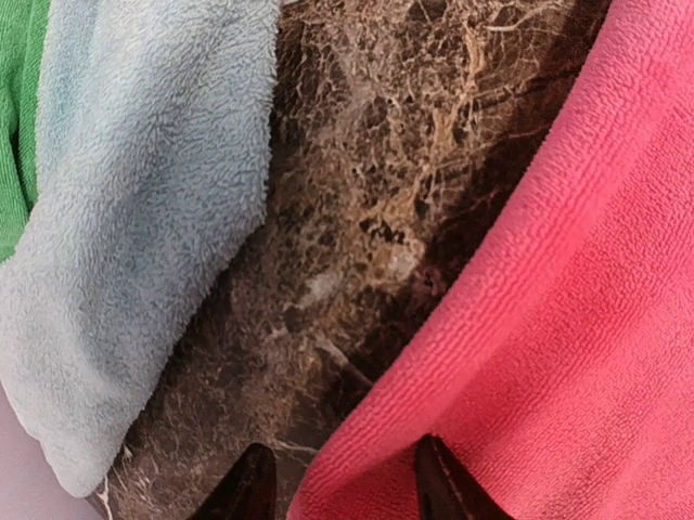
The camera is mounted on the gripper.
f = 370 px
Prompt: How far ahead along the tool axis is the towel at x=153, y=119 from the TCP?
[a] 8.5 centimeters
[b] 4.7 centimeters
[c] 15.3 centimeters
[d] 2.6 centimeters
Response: [d]

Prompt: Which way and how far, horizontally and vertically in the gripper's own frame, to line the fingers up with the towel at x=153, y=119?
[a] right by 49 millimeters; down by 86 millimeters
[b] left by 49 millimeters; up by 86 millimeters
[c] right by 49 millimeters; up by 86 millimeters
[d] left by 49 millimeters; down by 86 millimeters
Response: [b]

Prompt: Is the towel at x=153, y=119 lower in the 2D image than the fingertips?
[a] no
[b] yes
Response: [a]

